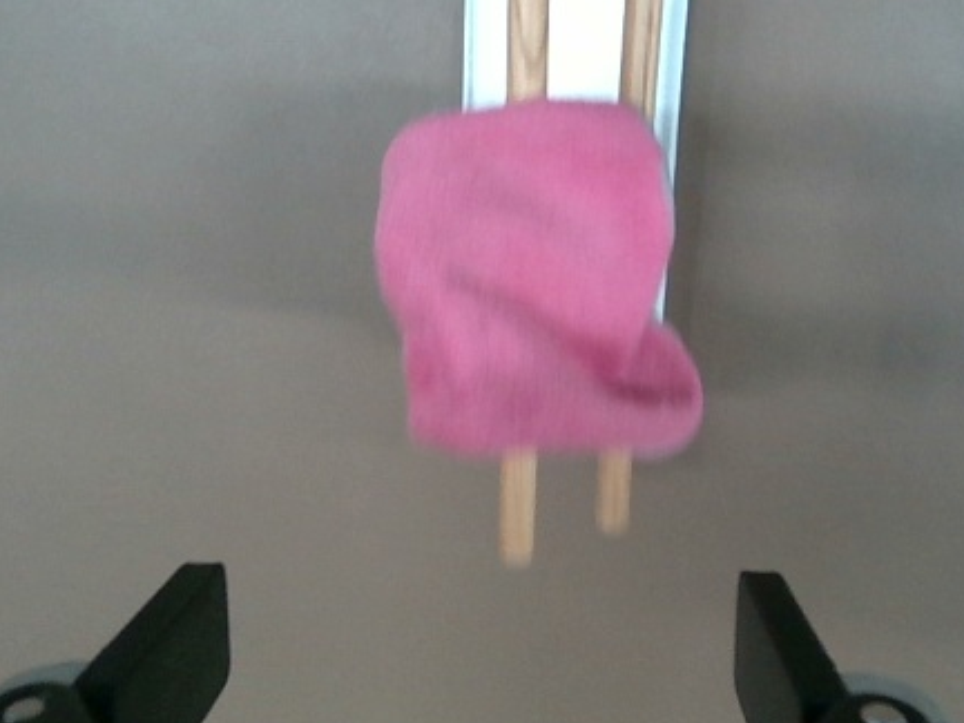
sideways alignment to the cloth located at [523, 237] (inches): right: 0.2
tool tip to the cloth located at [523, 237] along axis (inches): 5.3
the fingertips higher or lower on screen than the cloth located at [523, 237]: lower
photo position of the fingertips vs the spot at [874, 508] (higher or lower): lower
